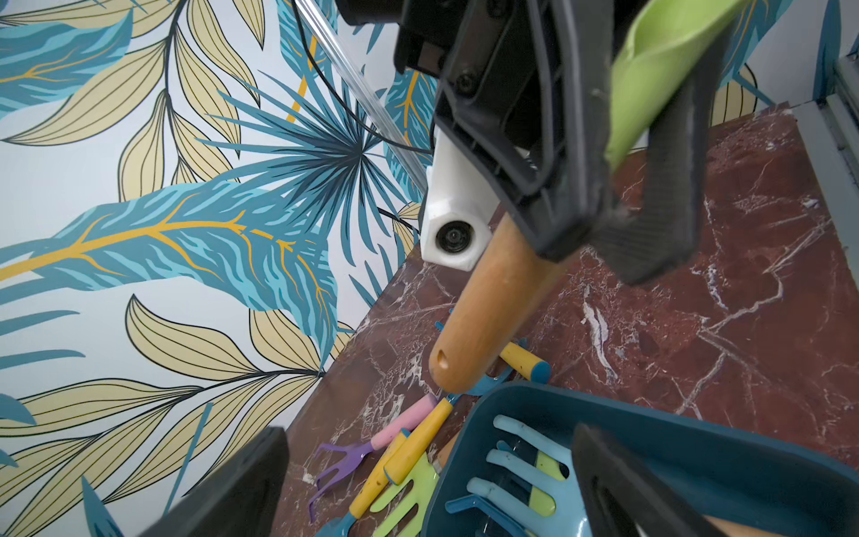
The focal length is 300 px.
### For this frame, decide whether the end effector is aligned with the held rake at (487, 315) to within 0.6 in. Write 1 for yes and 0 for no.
0

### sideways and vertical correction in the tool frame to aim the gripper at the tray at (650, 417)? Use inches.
right 5.8 in / down 3.3 in

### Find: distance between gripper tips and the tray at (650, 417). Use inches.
7.3 in

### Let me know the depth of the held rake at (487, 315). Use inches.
3.8 in

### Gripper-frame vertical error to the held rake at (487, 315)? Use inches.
up 1.2 in

